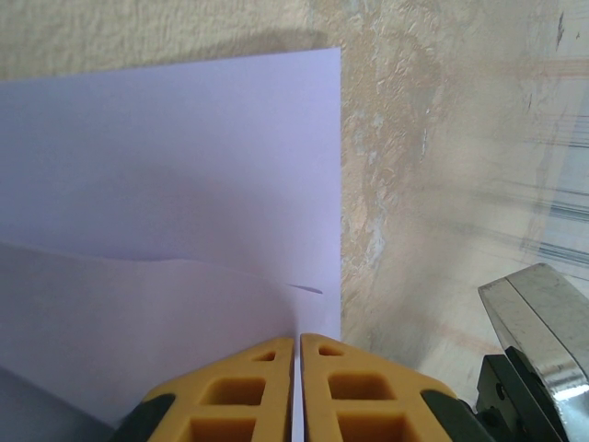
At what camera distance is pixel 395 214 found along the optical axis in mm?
130

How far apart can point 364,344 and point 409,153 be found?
0.07m

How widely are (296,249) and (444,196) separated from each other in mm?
104

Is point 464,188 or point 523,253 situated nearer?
point 464,188

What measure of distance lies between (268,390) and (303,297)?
0.03 metres

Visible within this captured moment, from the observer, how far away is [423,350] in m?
0.20

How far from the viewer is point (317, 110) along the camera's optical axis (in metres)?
0.08

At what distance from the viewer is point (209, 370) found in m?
0.07

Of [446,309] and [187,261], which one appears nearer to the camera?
[187,261]

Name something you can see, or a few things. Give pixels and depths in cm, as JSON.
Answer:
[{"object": "paper", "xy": [184, 175], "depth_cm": 6.2}]

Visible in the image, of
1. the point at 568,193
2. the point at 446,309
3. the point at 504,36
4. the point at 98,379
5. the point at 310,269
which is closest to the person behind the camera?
the point at 98,379

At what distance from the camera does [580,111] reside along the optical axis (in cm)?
54.2

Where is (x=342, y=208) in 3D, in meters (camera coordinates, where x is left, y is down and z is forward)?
(-0.015, -0.003, 0.102)

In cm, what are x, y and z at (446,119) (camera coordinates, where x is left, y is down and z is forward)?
(-6.3, -4.0, 14.5)

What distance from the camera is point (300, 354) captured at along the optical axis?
0.08 meters

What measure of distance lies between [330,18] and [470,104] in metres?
0.11

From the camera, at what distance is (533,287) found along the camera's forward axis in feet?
0.36

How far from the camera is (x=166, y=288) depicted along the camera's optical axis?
0.06 m
